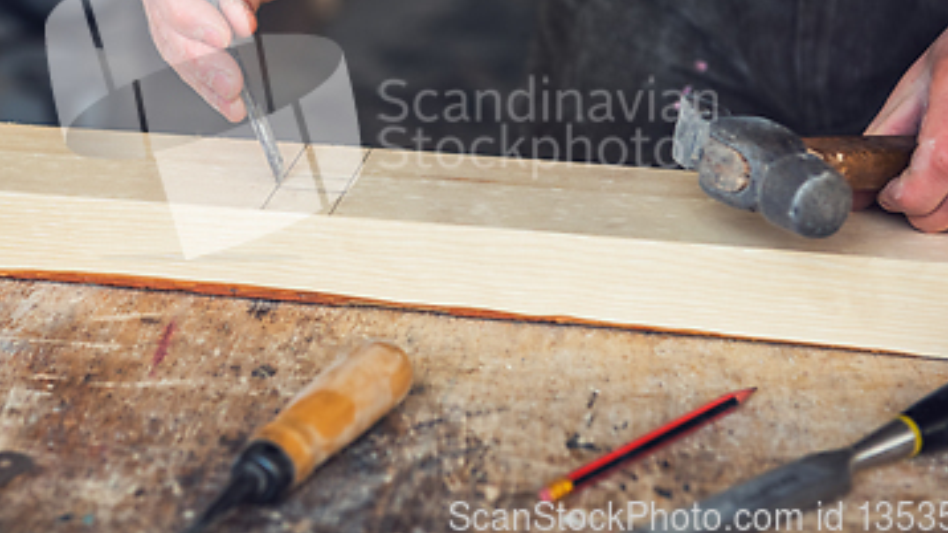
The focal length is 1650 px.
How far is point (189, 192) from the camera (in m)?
0.921
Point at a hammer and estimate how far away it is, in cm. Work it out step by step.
Location: (785, 168)
Edges: (673, 149), (888, 181)
Span in the image = √((888 - 673)² + (181 - 149)²) = 217 px
Actual span ≈ 10.8 cm
Depth = focal length · actual span / span in the image = 1650 · 10.8 / 217 = 82.1 cm
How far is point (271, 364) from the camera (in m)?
0.846
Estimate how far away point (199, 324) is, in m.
0.885
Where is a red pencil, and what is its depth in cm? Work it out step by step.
Location: (644, 444)
Edges: (541, 497), (753, 391)
Span in the image = √((753 - 541)² + (497 - 391)²) = 237 px
Actual span ≈ 11.5 cm
Depth = focal length · actual span / span in the image = 1650 · 11.5 / 237 = 80.1 cm
